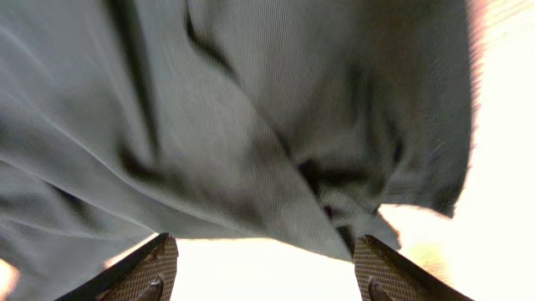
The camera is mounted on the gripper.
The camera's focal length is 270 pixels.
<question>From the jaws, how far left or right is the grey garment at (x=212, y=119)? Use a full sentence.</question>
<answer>Measured sideways from the fingers, the position of the grey garment is 29 mm to the left.</answer>
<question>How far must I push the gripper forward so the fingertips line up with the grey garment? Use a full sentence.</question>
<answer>Depth-wise, along the approach, the grey garment lies in front of the fingers by 71 mm.</answer>
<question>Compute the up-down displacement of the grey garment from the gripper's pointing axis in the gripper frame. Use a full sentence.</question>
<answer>To line the gripper up with the grey garment in its own frame, it must move 24 mm up.</answer>
